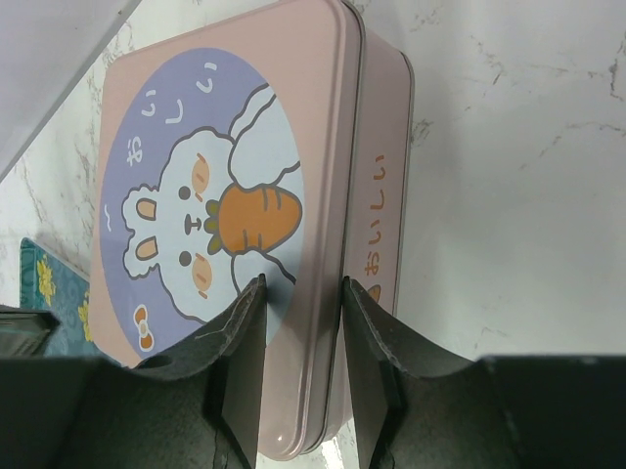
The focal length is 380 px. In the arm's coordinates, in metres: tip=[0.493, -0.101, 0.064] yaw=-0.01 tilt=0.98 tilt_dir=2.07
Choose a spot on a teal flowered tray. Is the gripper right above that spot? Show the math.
Teal flowered tray: pixel (53, 287)
Spot straight below the gripper: (306, 288)
Error right in the image ≈ -0.421 m
Error up in the image ≈ -0.054 m
Image right, in the arm's axes = (cos(yaw), sin(yaw)) = (cos(-0.01), sin(-0.01)) = (1.000, -0.010)
Image up, in the arm's axes = (-sin(yaw), cos(yaw)) = (0.010, 1.000)
Move = error right × image right + error up × image up = -0.421 × (1.000, -0.010) + (-0.054) × (0.010, 1.000) = (-0.422, -0.050) m
Goal = tip + move = (0.493, -0.101) + (-0.422, -0.050) = (0.071, -0.151) m
Distance to move = √((-0.422)² + (-0.050)²) = 0.425 m
Lined up (within 0.02 m)? 0.425 ≥ 0.02, so no
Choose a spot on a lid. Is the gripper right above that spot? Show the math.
Lid: pixel (55, 38)
Spot straight below the gripper: (306, 288)
Error right in the image ≈ -0.325 m
Error up in the image ≈ 0.200 m
Image right, in the arm's axes = (cos(yaw), sin(yaw)) = (cos(-0.01), sin(-0.01)) = (1.000, -0.010)
Image up, in the arm's axes = (-sin(yaw), cos(yaw)) = (0.010, 1.000)
Move = error right × image right + error up × image up = -0.325 × (1.000, -0.010) + 0.200 × (0.010, 1.000) = (-0.323, 0.203) m
Goal = tip + move = (0.493, -0.101) + (-0.323, 0.203) = (0.170, 0.102) m
Distance to move = √((-0.323)² + 0.203²) = 0.381 m
Lined up (within 0.02 m)? 0.381 ≥ 0.02, so no
